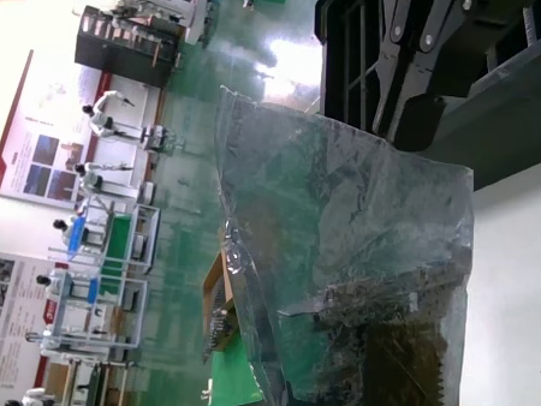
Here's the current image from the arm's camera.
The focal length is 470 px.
Who's closer to the camera, the surface at <125, 250> or the surface at <112, 117>?
a) the surface at <125, 250>
b) the surface at <112, 117>
a
Is the surface at <116, 186> less than 11 metres away from where the picture was taken?
a) No
b) Yes
b
Say whether the surface at <196, 177> is located less than 9 metres from the camera that shot this.
a) Yes
b) No
a
Would you say the surface at <156, 37> lies more than 14 metres from where the camera is?
a) No
b) Yes
a
What's the distance to the surface at <137, 189> from the camera position?
a) 7.07 metres
b) 12.74 metres
a
